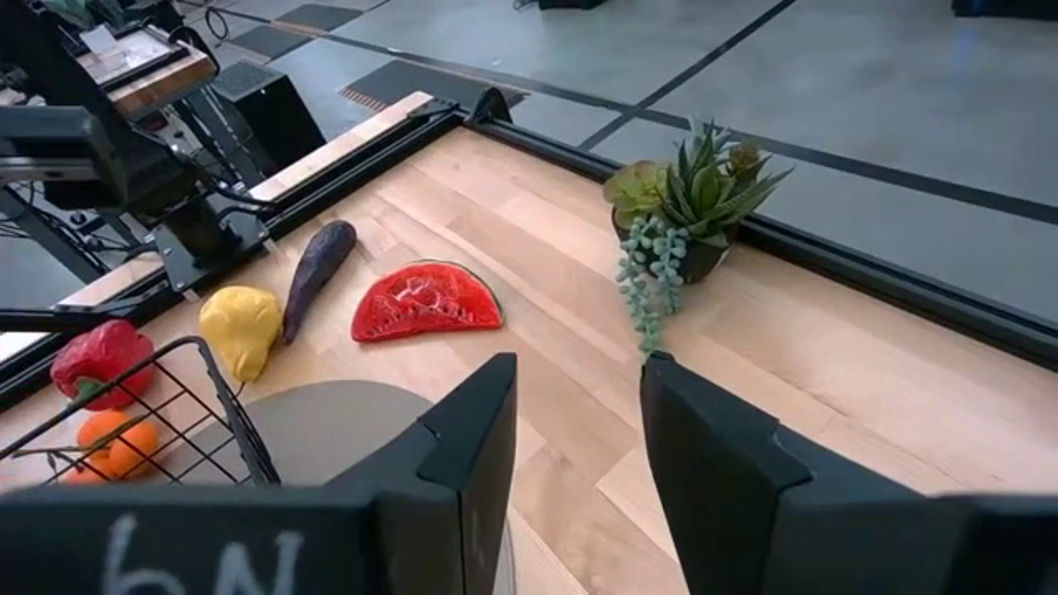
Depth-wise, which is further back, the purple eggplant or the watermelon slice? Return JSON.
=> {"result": "purple eggplant"}
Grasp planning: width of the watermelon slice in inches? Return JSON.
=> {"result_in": 2.7}
